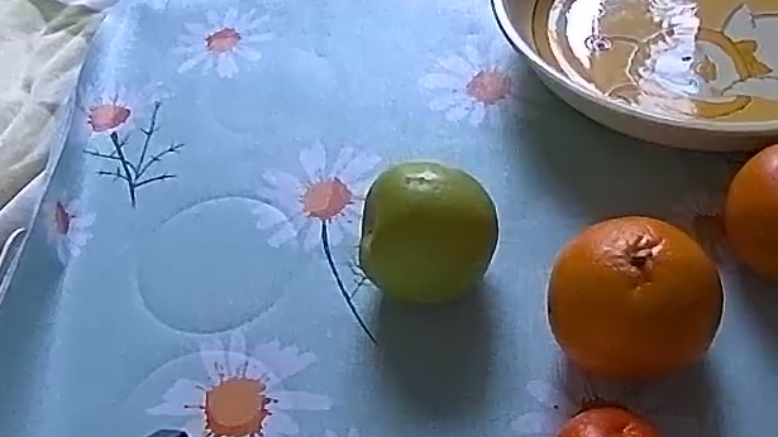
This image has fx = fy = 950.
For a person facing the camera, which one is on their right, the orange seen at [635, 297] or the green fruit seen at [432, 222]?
the green fruit
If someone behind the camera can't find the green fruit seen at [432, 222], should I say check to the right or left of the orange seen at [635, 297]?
left
